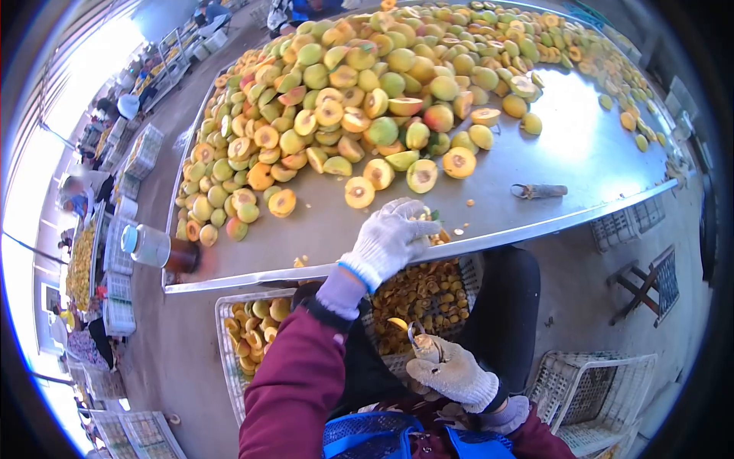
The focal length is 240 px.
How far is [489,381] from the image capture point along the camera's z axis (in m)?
0.219

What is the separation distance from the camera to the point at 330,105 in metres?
0.435

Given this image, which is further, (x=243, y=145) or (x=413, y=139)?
(x=243, y=145)

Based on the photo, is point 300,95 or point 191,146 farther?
point 191,146

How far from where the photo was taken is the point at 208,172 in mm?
593

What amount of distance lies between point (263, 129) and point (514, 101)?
62.7cm

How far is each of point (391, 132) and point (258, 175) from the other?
1.029 ft

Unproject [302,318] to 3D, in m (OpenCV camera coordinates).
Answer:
(-0.072, 0.116, 0.277)

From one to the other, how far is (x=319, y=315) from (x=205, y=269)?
0.492 meters

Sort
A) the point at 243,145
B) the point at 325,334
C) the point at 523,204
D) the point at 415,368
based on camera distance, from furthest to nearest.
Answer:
1. the point at 243,145
2. the point at 523,204
3. the point at 325,334
4. the point at 415,368

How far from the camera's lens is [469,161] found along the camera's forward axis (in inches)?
16.00

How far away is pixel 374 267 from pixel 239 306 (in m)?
0.588

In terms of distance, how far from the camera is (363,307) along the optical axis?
14.32 inches

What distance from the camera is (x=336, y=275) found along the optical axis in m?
0.315

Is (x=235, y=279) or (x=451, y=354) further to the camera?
(x=235, y=279)

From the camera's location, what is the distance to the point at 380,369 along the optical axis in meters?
0.421

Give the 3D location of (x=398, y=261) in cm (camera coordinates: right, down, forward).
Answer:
(5.4, 4.7, 32.3)

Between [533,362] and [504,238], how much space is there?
64.7 cm

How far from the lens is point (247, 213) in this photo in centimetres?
52.0

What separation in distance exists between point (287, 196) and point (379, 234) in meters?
0.262

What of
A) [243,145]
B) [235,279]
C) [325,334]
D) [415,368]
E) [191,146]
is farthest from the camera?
[191,146]

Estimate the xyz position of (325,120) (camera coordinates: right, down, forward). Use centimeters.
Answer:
(-7.0, -21.6, 43.7)

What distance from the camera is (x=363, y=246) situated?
326 mm
